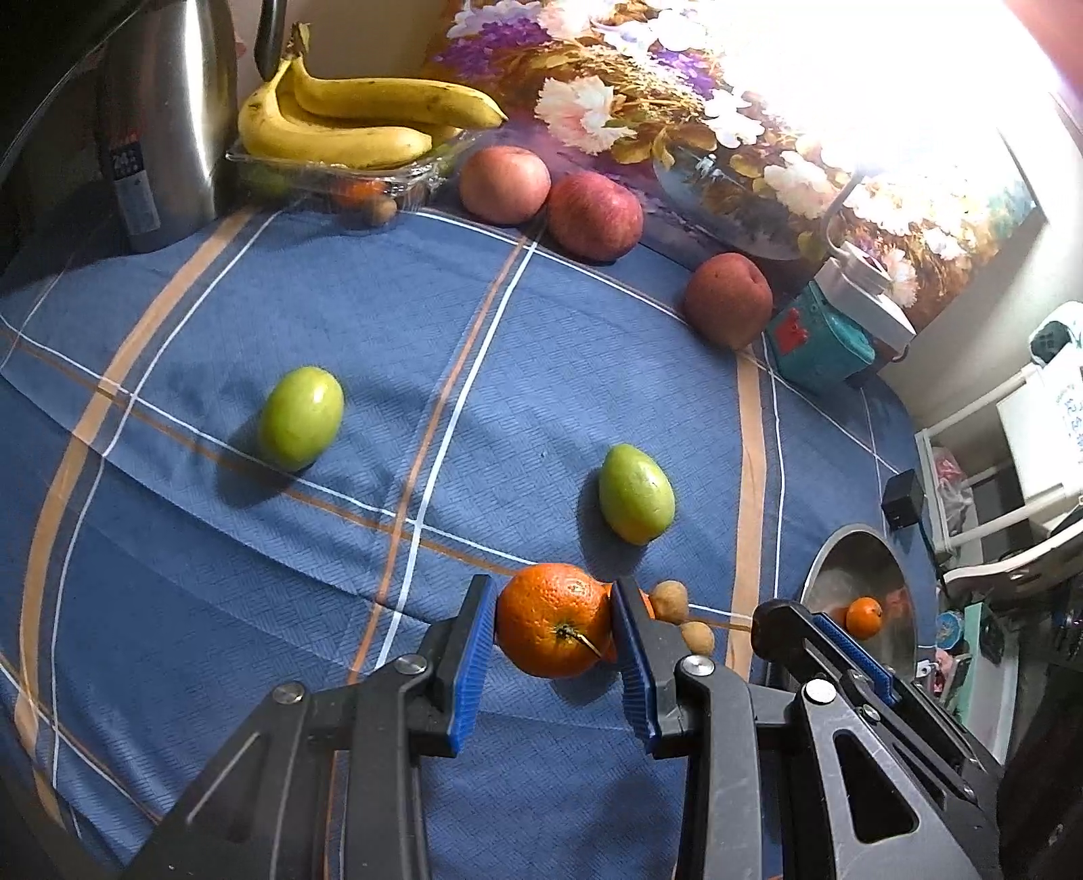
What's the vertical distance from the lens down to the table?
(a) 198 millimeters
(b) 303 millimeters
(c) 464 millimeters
a

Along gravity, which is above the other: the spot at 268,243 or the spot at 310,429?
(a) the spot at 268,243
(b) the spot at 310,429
b

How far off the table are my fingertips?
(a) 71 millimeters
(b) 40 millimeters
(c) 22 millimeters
a

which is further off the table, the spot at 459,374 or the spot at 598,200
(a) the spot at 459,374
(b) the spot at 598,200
b

